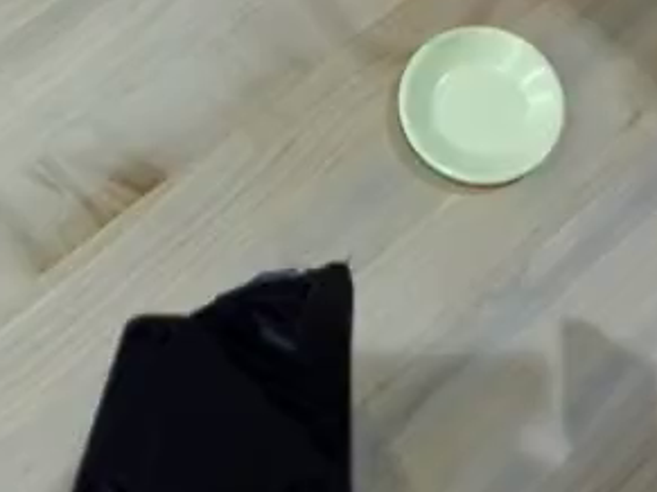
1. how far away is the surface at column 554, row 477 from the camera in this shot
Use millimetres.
365 millimetres.
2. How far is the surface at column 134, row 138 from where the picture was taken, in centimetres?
39.3 centimetres.
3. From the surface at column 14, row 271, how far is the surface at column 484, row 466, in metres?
0.229 metres.
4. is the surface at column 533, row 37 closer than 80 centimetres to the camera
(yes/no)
Yes.
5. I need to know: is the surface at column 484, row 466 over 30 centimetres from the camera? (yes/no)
Yes.
